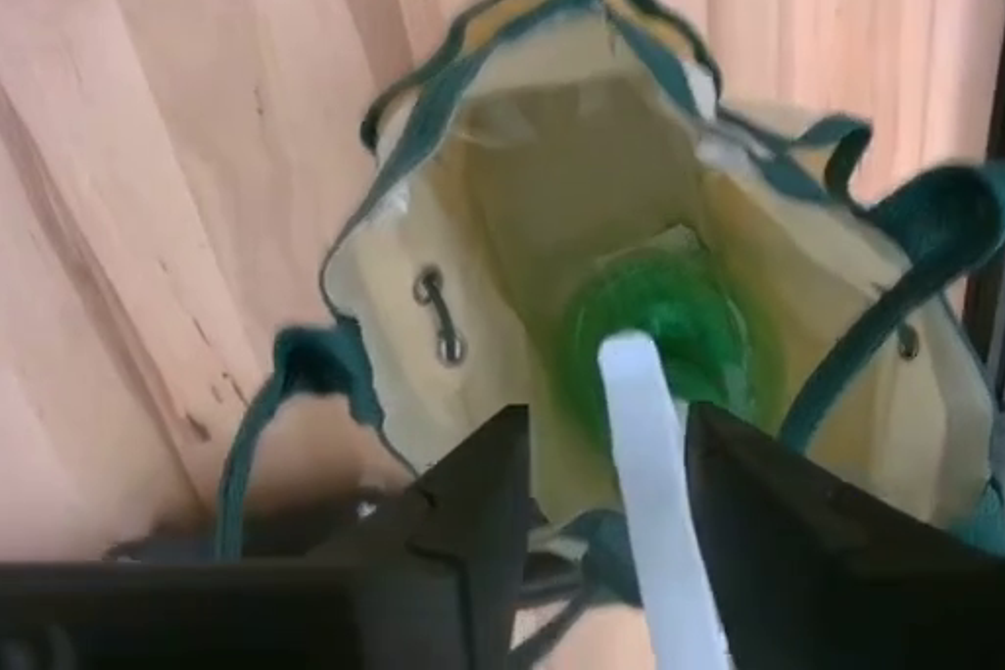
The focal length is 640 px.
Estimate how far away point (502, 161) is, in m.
0.25
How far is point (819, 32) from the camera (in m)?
0.26
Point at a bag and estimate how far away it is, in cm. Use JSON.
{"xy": [598, 202], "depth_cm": 26.7}
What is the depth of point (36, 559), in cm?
29.2
